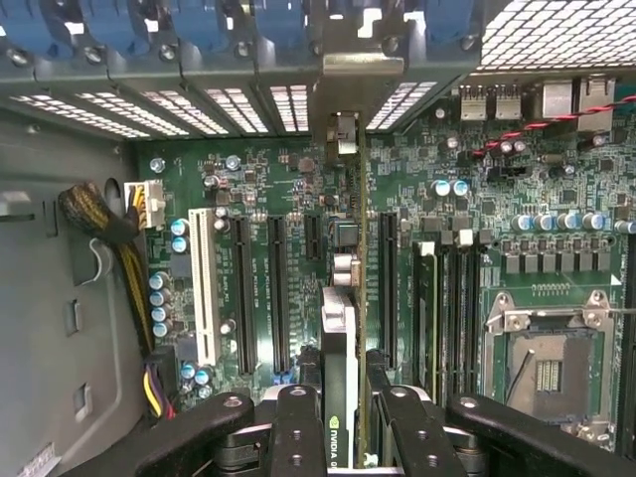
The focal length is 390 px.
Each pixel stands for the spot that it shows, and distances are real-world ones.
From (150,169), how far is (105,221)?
7.0 cm

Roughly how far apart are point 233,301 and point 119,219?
0.08 meters

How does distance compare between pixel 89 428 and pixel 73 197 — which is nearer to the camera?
pixel 73 197

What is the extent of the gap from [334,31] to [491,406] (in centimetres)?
10.6

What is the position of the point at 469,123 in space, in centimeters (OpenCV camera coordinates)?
(8.4, -6.6, 21.3)

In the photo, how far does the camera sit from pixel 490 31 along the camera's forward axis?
0.13 metres

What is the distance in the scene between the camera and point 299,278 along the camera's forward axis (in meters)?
0.22

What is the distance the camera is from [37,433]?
0.14 metres

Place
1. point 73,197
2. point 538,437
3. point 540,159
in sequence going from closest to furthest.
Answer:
1. point 538,437
2. point 73,197
3. point 540,159

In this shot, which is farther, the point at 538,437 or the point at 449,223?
the point at 449,223

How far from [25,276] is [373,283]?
160 millimetres

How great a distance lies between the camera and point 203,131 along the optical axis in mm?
194

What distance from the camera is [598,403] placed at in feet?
0.76

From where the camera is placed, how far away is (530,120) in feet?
0.65

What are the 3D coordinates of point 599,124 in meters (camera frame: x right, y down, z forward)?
(0.137, -0.057, 0.187)

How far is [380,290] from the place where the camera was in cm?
22.2

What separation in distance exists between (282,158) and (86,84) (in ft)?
0.38

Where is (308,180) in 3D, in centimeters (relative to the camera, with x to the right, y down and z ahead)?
(-0.5, -3.5, 21.8)

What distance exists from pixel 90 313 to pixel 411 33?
17.4 centimetres

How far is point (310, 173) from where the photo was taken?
0.22 meters

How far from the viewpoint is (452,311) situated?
8.82 inches

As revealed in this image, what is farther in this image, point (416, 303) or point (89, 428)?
point (416, 303)

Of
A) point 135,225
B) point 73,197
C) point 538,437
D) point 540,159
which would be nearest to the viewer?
point 538,437
